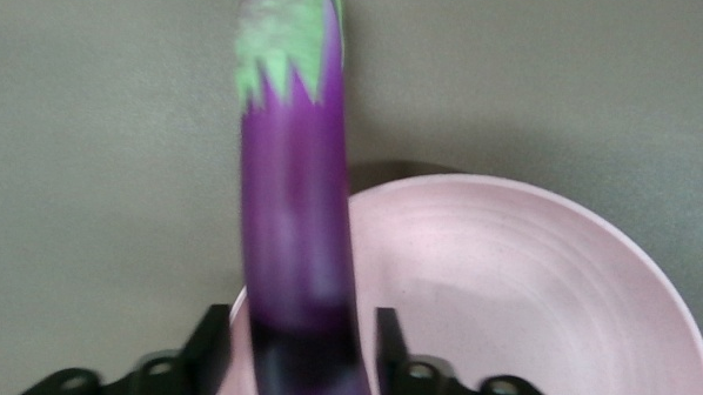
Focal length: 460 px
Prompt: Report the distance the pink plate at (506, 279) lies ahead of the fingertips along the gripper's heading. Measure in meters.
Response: 0.029 m

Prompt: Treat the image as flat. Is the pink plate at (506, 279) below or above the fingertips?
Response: Above

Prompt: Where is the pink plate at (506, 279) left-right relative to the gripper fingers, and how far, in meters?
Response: Right by 0.084 m

